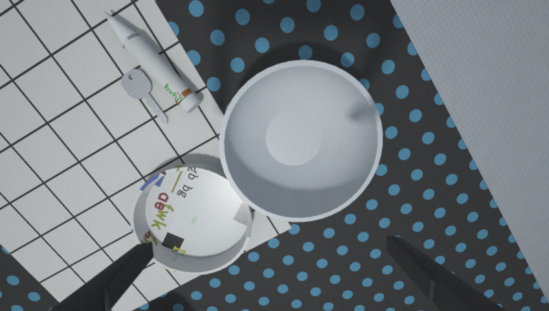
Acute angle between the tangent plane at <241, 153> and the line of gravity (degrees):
39
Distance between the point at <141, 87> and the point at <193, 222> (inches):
5.1
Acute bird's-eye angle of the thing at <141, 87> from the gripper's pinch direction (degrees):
59
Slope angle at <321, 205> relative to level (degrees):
81
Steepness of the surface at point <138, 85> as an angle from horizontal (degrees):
0
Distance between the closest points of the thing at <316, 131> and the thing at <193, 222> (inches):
0.5
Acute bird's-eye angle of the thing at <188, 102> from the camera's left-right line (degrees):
49
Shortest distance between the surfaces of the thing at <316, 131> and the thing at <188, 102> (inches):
1.3
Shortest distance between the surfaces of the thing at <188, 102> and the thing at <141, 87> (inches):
0.2
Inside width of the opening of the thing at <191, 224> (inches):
4.0
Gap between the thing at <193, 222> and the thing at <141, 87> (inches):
1.5
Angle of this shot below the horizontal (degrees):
76
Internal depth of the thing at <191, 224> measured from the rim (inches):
0.7
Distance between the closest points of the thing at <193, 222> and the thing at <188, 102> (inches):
1.7
